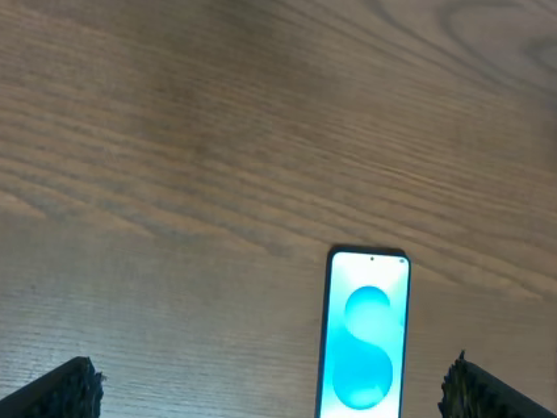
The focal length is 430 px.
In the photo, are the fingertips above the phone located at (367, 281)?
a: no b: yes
a
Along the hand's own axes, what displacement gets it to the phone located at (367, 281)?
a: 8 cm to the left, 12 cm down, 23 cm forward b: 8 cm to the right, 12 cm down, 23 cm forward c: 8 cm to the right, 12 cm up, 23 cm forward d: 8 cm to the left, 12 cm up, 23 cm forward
b
